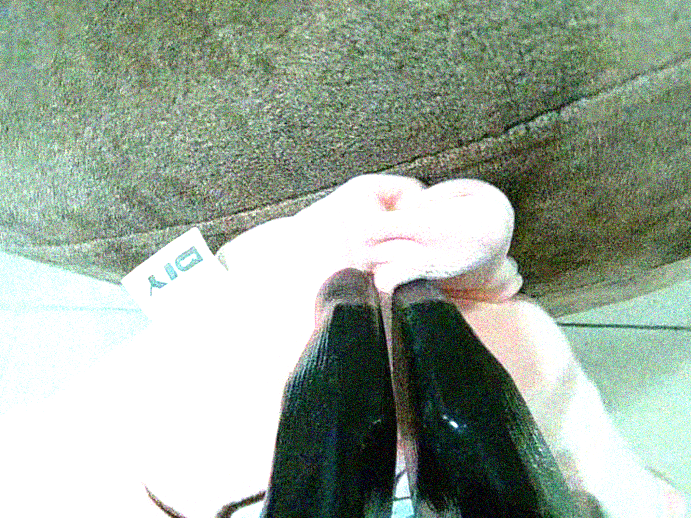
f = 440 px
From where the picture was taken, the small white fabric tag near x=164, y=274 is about 12.6 cm away.
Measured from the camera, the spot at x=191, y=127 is 10.1 cm away.
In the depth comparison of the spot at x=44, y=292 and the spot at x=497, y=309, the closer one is the spot at x=497, y=309.
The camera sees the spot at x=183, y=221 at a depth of 13.2 cm.
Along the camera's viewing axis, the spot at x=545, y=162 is 10.0 cm out.
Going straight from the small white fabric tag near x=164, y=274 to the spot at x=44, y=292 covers 85.8 cm.
